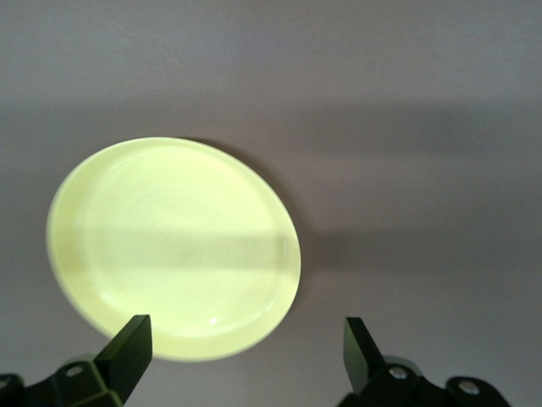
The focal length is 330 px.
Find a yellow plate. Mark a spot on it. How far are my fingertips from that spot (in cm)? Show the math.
Where the fingertips would meet: pixel (251, 324), depth: about 16.4 cm
Yellow plate: pixel (169, 245), depth: about 25.5 cm
Ahead = object depth - fingertip depth = 25.5 - 16.4 = 9.1 cm
Right of the fingertips: about -7.0 cm
Down from the fingertips: about -2.8 cm
Total distance = sqrt(ahead^2 + right^2 + down^2) = sqrt(9.1^2 + (-7.0)^2 + (-2.8)^2) = 11.8 cm
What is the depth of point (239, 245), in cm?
25.1
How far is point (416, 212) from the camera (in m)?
0.24
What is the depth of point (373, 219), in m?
0.24
